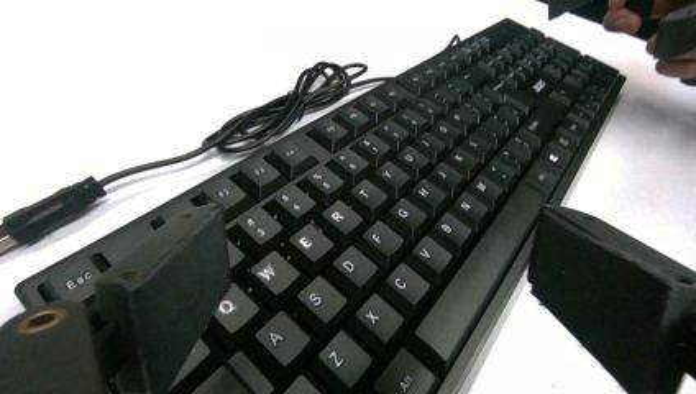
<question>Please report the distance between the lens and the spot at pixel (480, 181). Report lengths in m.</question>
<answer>0.186 metres</answer>
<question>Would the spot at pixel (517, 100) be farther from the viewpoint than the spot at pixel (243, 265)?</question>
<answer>Yes</answer>
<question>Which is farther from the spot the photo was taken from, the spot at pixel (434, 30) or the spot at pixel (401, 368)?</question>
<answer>The spot at pixel (434, 30)</answer>
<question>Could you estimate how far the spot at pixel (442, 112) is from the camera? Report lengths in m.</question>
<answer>0.222 metres</answer>
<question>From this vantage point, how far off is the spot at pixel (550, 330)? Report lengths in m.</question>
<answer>0.156 metres</answer>
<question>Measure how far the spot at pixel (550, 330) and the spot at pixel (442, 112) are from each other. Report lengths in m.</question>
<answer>0.133 metres</answer>
